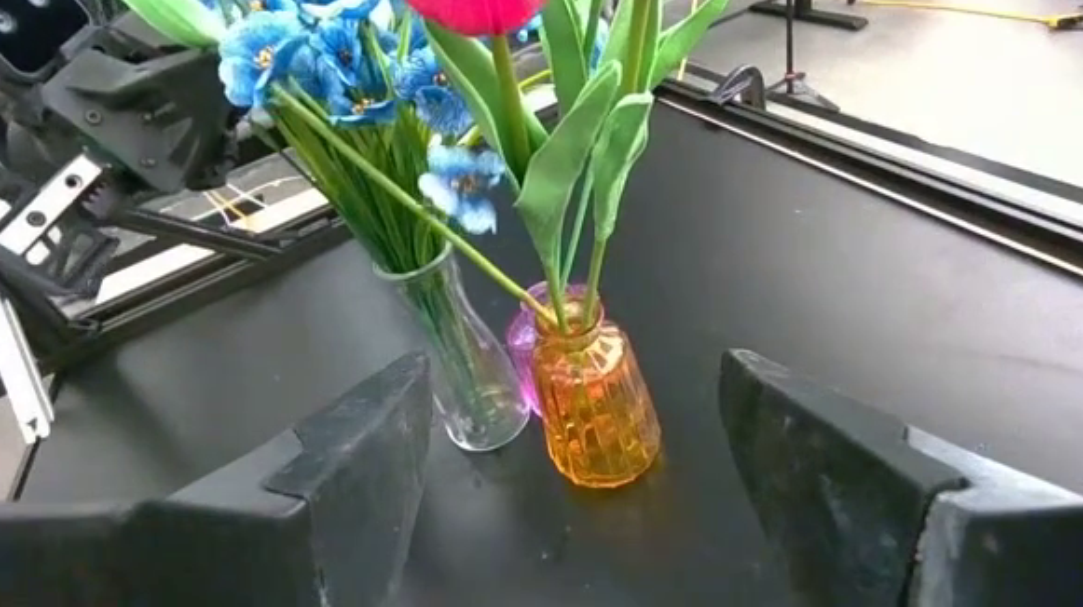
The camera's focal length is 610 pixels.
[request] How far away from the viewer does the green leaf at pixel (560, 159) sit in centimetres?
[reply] 22.0
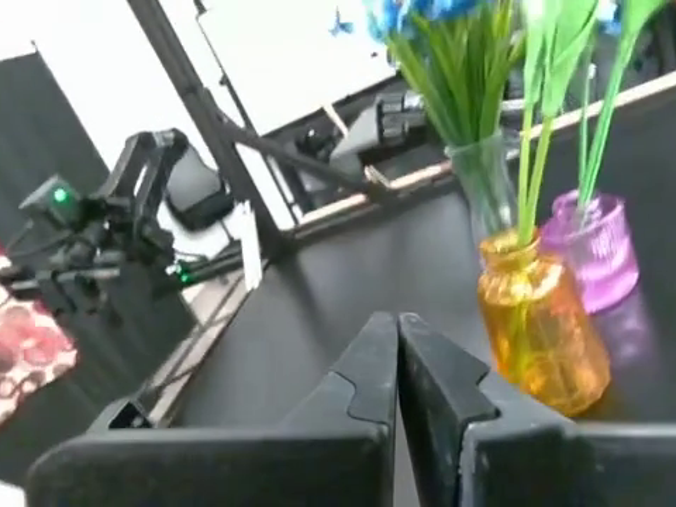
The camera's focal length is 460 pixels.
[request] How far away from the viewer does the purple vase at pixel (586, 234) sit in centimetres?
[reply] 32.7
